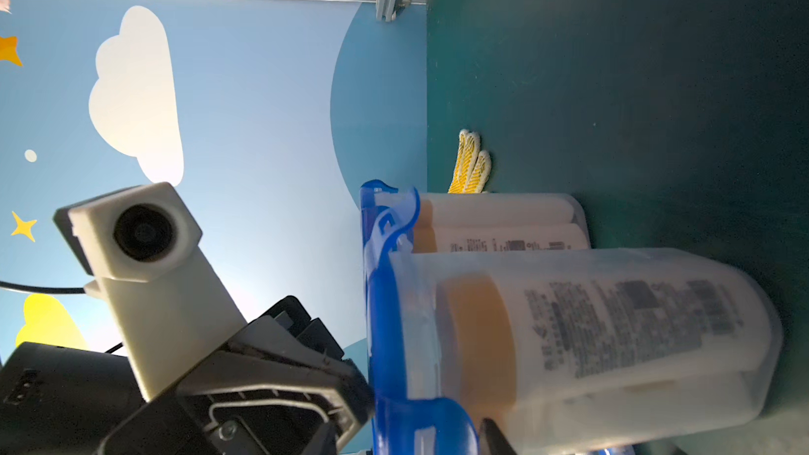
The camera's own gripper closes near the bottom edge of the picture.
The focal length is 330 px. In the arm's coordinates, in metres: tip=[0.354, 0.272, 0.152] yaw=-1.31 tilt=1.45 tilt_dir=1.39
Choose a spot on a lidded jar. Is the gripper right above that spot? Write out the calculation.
Lidded jar: at (753, 389)
Going straight down, the gripper lands at: (803, 416)
Offset right in the image ≈ -0.009 m
Offset up in the image ≈ 0.005 m
Image right, in the arm's axes = (cos(yaw), sin(yaw)) = (cos(-1.31), sin(-1.31)) = (0.258, -0.966)
Image up, in the arm's axes = (-sin(yaw), cos(yaw)) = (0.966, 0.258)
Move = offset right × image right + offset up × image up = -0.009 × (0.258, -0.966) + 0.005 × (0.966, 0.258) = (0.003, 0.010) m
Goal = tip + move = (0.354, 0.272) + (0.003, 0.010) = (0.357, 0.282) m
Length of the move = √(0.003² + 0.010²) = 0.010 m
Lined up (within 0.02 m)? 0.010 < 0.02, so yes
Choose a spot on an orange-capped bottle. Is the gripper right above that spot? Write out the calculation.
Orange-capped bottle: at (616, 332)
Going straight down, the gripper lands at: (803, 416)
Offset right in the image ≈ -0.009 m
Offset up in the image ≈ 0.027 m
Image right, in the arm's axes = (cos(yaw), sin(yaw)) = (cos(-1.31), sin(-1.31)) = (0.258, -0.966)
Image up, in the arm's axes = (-sin(yaw), cos(yaw)) = (0.966, 0.258)
Move = offset right × image right + offset up × image up = -0.009 × (0.258, -0.966) + 0.027 × (0.966, 0.258) = (0.024, 0.016) m
Goal = tip + move = (0.354, 0.272) + (0.024, 0.016) = (0.378, 0.288) m
Length of the move = √(0.024² + 0.016²) = 0.029 m
Lined up (within 0.02 m)? 0.029 ≥ 0.02, so no
